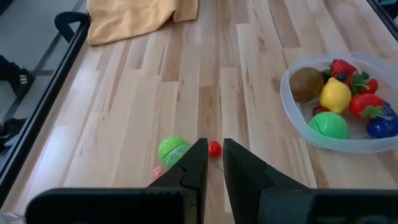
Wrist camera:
how wide is the kiwi at <306, 84>, more than 6 inches? Answer yes or no.
No
